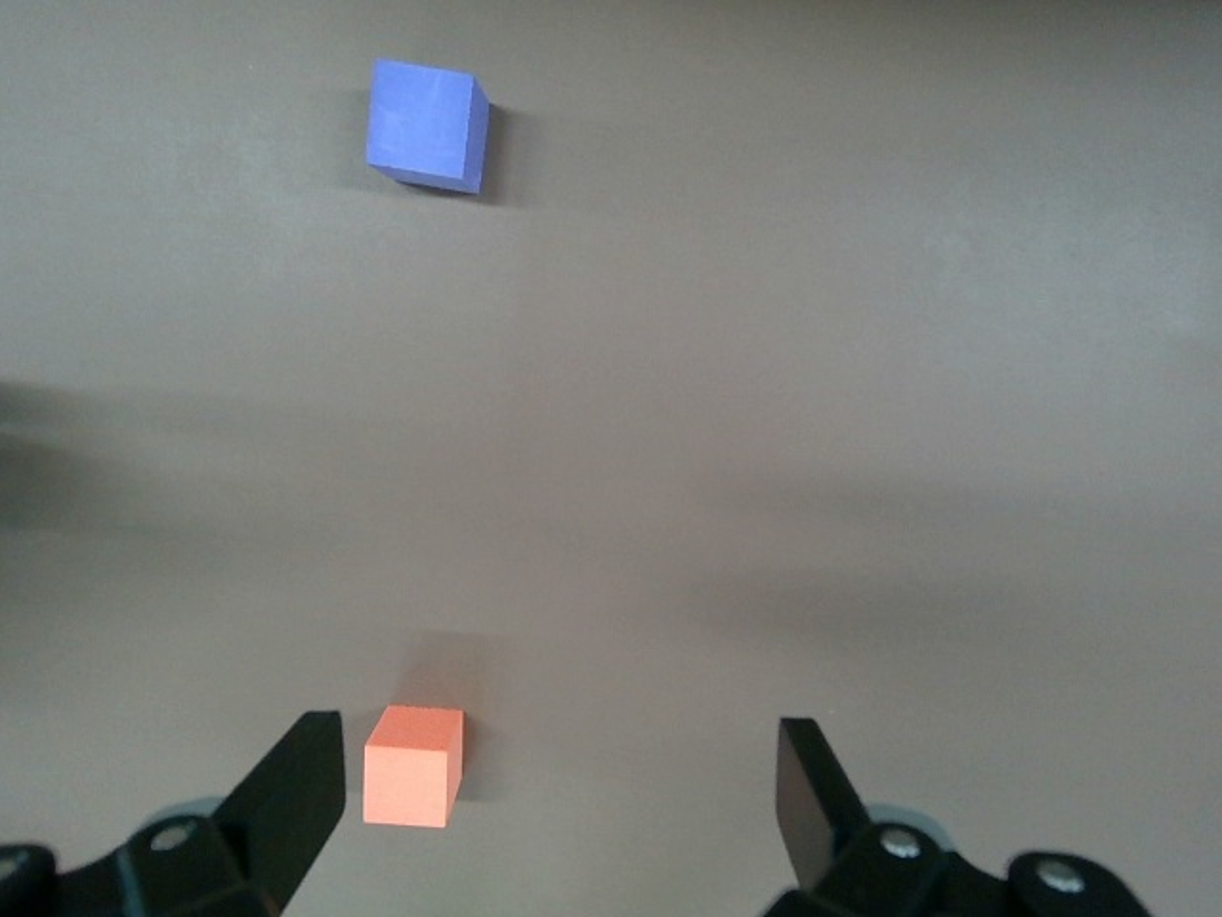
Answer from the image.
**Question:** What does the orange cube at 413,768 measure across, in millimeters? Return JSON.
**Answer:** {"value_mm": 77}

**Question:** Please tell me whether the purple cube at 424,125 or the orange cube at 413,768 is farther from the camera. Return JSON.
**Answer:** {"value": "orange cube"}

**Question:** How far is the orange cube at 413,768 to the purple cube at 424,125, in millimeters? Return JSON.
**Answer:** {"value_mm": 436}

